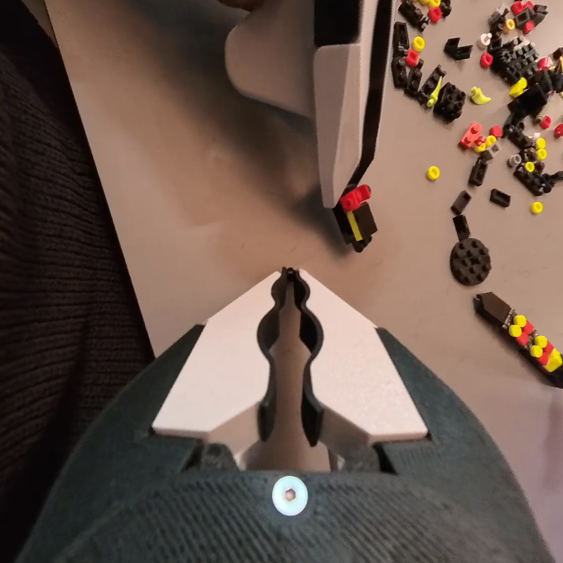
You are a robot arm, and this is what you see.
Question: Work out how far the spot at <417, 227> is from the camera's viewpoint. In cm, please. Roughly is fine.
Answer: 18 centimetres

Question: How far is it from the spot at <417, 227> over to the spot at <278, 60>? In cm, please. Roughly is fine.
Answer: 12 centimetres

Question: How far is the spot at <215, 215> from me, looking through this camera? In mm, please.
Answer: 151 millimetres

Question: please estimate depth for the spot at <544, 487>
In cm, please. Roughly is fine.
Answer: 19 centimetres

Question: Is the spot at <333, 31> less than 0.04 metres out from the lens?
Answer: No

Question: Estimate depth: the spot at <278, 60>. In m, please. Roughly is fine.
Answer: 0.12 metres

